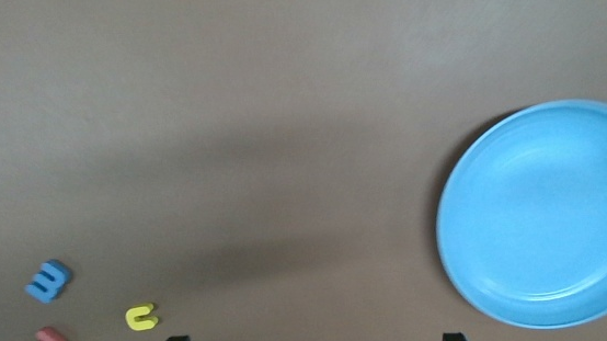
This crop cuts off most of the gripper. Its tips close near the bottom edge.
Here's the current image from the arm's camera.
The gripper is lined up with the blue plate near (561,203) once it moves 0.199 m to the right and 0.021 m up.
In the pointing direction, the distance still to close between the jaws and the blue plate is 0.203 m.
